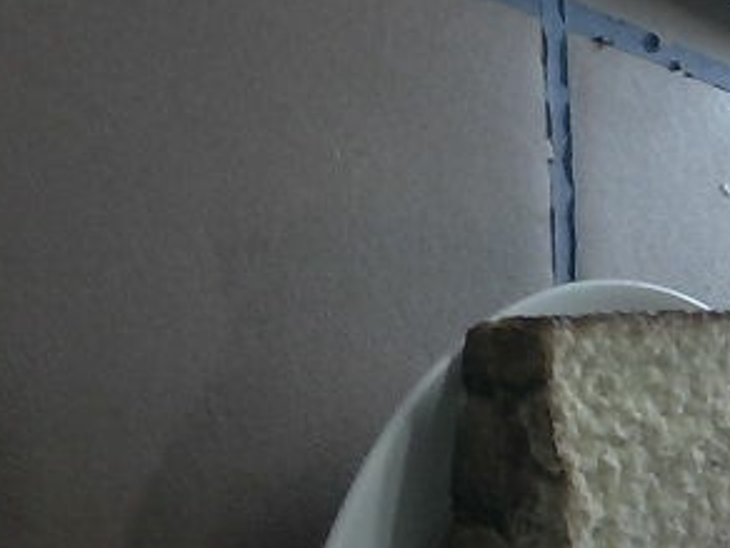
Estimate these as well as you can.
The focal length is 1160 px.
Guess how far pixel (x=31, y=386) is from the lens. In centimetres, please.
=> Maybe 19.0cm.
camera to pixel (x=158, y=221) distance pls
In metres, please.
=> The camera is 0.210m from pixel (x=158, y=221).
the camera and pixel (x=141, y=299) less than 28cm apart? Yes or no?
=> Yes.
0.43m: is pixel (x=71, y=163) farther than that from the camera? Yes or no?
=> No.
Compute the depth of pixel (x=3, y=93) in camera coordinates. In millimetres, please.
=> Around 195mm.
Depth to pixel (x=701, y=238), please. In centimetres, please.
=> That's 32.3cm.
